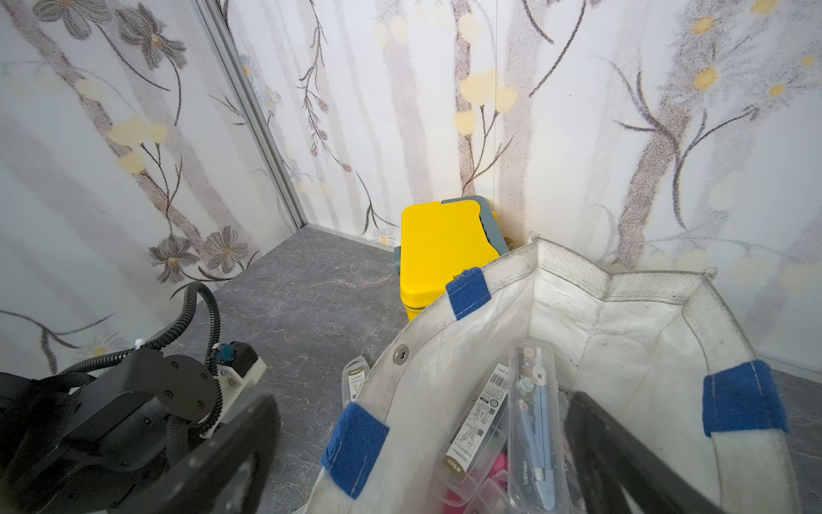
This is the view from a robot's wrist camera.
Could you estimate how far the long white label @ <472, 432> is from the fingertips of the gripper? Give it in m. 0.23 metres
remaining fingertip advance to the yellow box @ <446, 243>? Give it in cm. 34 centimetres
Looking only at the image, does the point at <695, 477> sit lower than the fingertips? yes
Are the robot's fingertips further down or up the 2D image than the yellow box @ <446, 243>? down
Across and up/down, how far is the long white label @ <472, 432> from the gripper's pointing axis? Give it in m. right 0.05 metres, down 0.19 metres
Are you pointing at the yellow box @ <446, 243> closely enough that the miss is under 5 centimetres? no
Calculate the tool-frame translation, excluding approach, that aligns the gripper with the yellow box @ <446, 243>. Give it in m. right 0.04 metres, down 0.10 metres
